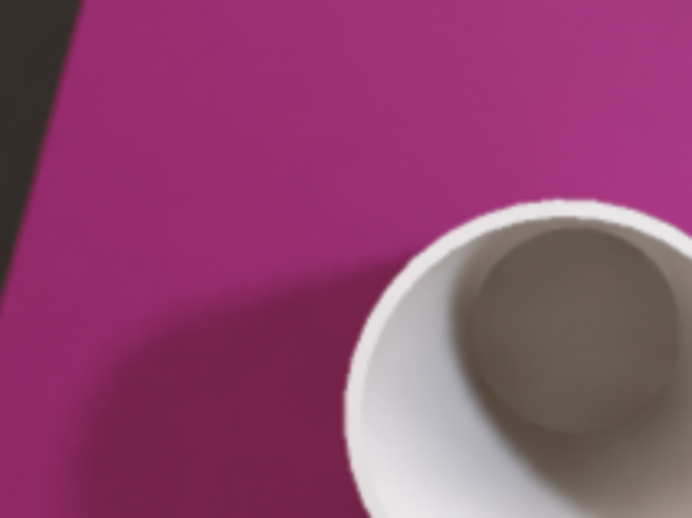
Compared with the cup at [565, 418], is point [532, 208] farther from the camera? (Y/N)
N.
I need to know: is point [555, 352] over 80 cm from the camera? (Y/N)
N.
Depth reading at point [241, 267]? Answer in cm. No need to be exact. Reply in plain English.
About 41 cm from the camera.
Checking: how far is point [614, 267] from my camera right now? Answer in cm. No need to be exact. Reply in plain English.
About 39 cm.
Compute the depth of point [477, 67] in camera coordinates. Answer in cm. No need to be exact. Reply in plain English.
39 cm, roughly.
